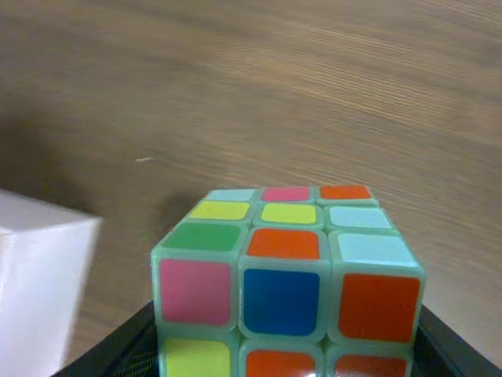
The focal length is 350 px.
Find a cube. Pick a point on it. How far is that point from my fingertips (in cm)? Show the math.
Where the fingertips would meet: pixel (271, 311), depth ≈ 9.5 cm
Cube: pixel (283, 271), depth ≈ 6.7 cm
Ahead = object depth − fingertip depth = 6.7 − 9.5 = -2.8 cm
Right of the fingertips ≈ 0.2 cm
Down from the fingertips ≈ -1.8 cm
Distance = √(ahead² + right² + down²) = √((-2.8)² + 0.2² + (-1.8)²) = 3.3 cm
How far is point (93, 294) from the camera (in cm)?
31.3
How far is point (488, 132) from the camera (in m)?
0.305
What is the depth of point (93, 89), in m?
0.316
